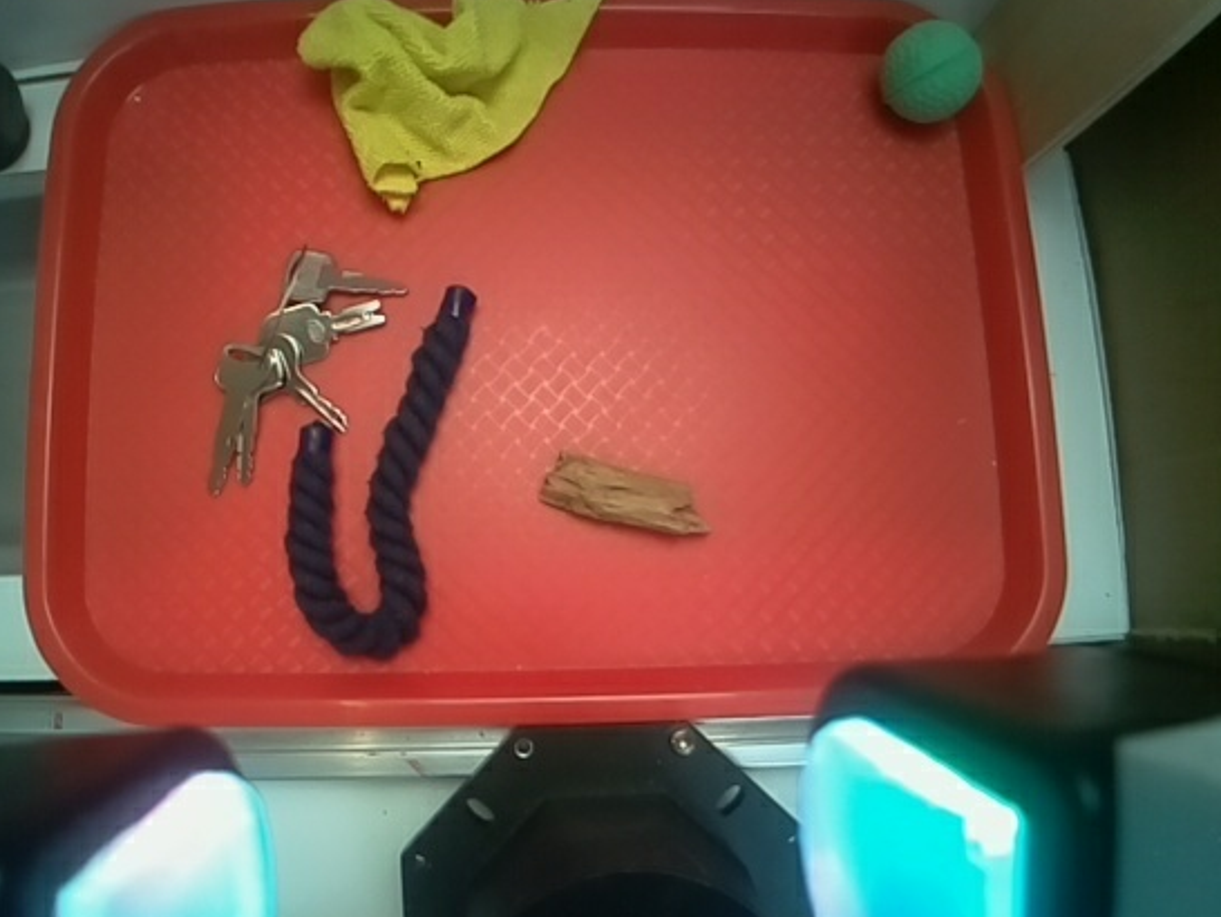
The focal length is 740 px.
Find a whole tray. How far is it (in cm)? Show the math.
Location: (761, 303)
Edges: (34, 372), (1042, 344)
Size in pixels = √((1042 - 34)² + (372 - 344)²) = 1008 px
Physical size ≈ 39.7 cm
Depth = focal length · physical size / size in pixels = 740 · 39.7 / 1008 = 29.1 cm
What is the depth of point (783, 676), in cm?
27.4
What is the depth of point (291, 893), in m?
0.27
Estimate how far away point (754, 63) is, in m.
0.30
